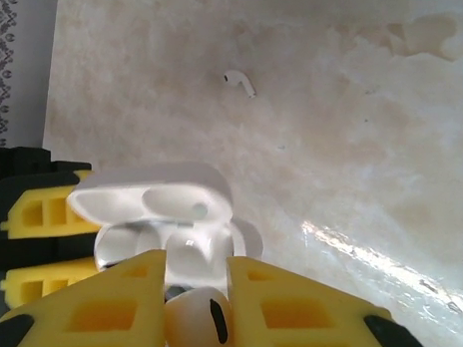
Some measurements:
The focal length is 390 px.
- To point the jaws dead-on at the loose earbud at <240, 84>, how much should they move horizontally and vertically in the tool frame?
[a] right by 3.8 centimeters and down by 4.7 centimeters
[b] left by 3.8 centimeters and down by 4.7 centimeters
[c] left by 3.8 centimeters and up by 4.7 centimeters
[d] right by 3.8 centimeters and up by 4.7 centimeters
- [a] right by 3.8 centimeters and down by 4.7 centimeters
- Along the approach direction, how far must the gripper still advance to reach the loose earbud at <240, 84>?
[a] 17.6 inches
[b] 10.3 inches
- [b] 10.3 inches
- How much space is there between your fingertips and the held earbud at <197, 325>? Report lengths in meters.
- 0.014 meters
